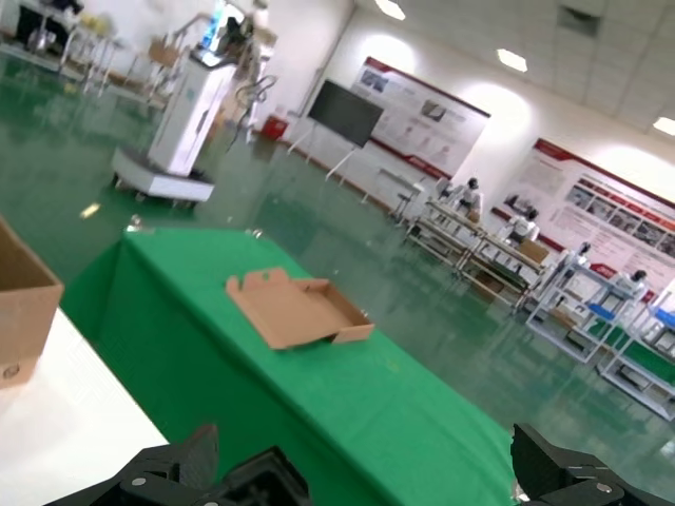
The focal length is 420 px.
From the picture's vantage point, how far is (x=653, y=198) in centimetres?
707.4

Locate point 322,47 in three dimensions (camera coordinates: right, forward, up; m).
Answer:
(-0.390, 9.149, 4.629)

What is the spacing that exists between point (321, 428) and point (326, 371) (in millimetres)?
198

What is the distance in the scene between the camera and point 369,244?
5.973 m

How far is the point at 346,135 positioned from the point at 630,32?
15.735 ft

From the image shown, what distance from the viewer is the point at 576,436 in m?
3.767

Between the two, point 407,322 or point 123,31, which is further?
point 123,31

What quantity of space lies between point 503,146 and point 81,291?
8.084 meters

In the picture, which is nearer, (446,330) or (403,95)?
(446,330)

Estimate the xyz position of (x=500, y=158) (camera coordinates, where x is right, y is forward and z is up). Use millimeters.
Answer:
(3097, 7933, 1873)

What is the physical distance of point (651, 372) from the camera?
5950 millimetres

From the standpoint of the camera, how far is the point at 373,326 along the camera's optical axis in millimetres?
1279

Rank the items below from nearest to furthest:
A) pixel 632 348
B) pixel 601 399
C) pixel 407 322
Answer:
pixel 407 322 → pixel 601 399 → pixel 632 348

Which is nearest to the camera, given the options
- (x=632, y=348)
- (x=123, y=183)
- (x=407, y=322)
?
(x=123, y=183)

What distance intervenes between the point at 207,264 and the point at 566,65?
7419 mm

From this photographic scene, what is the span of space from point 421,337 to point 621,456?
7.193ft

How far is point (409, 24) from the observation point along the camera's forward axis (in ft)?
27.840

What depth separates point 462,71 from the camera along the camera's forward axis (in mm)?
8160

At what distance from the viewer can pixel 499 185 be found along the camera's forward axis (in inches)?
312.80

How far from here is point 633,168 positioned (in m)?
7.166

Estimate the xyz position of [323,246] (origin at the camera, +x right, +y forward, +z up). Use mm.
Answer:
(-190, 4793, 111)

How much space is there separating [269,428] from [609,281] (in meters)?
6.931

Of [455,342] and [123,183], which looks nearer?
[123,183]
